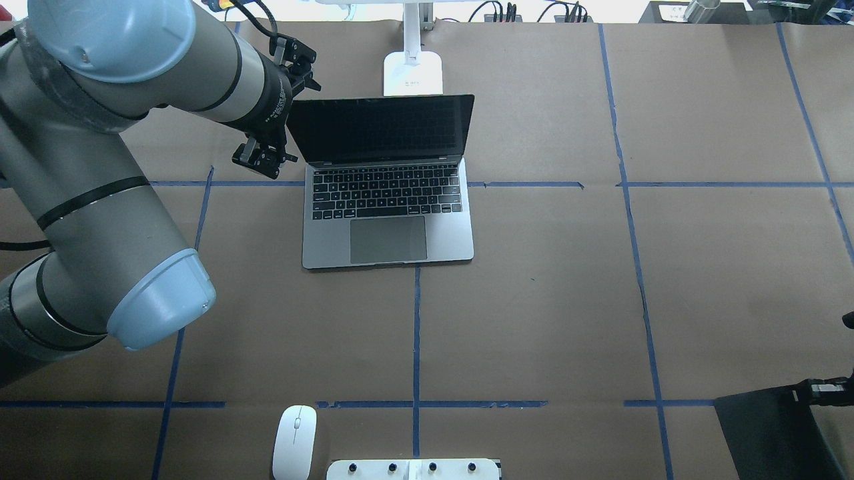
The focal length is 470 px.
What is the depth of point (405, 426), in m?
0.74
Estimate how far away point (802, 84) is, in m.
0.98
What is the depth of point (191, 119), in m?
0.94
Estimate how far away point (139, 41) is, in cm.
26.7
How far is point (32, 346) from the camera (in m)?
0.34
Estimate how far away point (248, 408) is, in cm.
75.2
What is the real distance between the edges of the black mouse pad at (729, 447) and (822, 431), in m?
0.14
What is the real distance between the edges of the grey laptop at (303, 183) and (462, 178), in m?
0.30
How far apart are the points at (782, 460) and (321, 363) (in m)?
0.75
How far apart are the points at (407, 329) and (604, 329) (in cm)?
33.5
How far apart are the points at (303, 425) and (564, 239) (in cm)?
54.6
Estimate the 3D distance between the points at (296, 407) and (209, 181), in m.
0.46
